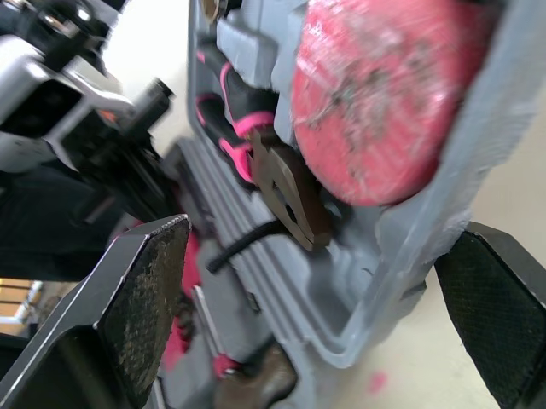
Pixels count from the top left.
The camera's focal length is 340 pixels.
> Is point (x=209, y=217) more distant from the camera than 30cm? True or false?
False.
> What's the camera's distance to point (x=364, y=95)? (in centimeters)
Point (x=364, y=95) sits about 7.1cm away.
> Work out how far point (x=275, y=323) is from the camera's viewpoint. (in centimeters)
Close to 13.6cm.
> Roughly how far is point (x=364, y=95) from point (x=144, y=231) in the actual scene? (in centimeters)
Roughly 5.7cm in a straight line.
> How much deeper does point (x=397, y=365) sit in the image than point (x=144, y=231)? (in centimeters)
3.5cm farther.
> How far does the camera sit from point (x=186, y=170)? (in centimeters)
23.1cm.
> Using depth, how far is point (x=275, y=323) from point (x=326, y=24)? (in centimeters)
That's roughly 10.9cm.
